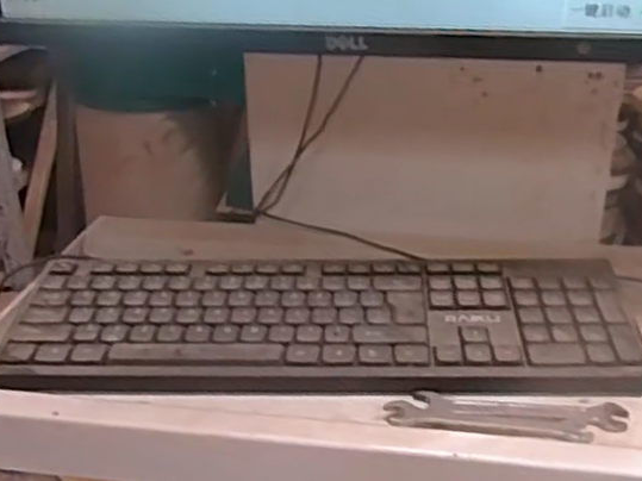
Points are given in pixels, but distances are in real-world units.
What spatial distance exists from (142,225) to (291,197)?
14.2 cm

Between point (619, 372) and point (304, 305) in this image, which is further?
point (304, 305)

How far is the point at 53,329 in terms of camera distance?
0.530 meters

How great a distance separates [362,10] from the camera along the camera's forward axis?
0.482 meters

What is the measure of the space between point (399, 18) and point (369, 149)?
0.553ft

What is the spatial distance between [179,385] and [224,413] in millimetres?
44

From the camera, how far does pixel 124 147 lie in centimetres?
218.5

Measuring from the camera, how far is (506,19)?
467 millimetres

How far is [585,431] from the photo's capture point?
448 millimetres

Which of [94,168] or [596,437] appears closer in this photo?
[596,437]

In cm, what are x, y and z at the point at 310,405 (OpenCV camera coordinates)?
(-0.7, 10.3, 47.5)

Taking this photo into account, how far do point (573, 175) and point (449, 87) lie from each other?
0.402ft

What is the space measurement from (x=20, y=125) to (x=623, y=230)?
1741 mm

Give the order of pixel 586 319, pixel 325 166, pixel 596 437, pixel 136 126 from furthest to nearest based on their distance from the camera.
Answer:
pixel 136 126
pixel 325 166
pixel 586 319
pixel 596 437

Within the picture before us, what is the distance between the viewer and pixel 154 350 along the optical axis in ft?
1.661

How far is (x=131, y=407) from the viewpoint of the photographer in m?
0.485

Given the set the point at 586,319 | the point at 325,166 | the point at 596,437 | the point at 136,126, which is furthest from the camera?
the point at 136,126

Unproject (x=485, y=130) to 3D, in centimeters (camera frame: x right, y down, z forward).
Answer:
(13.3, -8.9, 61.0)

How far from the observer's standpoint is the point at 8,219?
2.238 meters

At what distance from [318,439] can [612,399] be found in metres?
0.186

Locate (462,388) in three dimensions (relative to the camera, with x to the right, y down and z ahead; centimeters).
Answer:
(9.0, 9.4, 48.0)

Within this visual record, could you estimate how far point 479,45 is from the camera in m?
0.488

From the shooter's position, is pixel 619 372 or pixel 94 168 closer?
pixel 619 372
